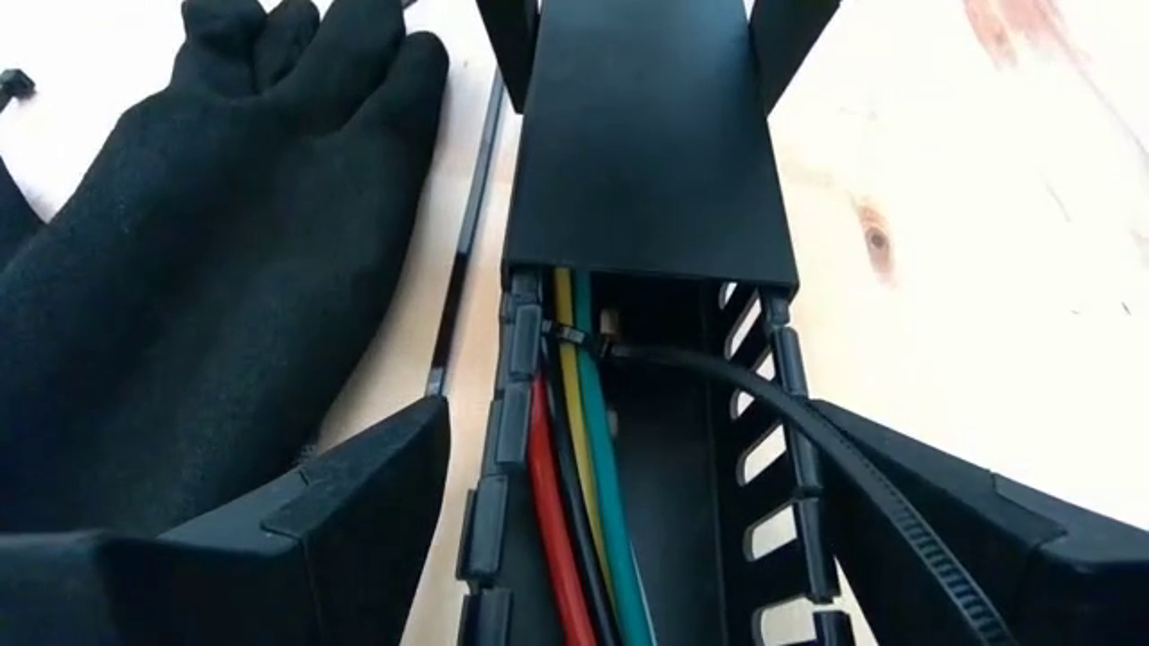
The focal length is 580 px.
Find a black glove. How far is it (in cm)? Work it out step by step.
Pixel: (198, 289)
Edge pixels: (80, 184), (351, 370)
Size in pixels = √((351 - 80)² + (370 - 184)²) = 329 px
Actual size ≈ 6.9 cm
Depth = focal length × actual size / size in pixels = 580 × 6.9 / 329 = 12.2 cm
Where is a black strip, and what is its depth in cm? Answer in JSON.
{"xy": [444, 340], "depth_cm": 14.0}
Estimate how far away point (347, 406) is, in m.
0.128
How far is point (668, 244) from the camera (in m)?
0.103
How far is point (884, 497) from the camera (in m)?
0.080
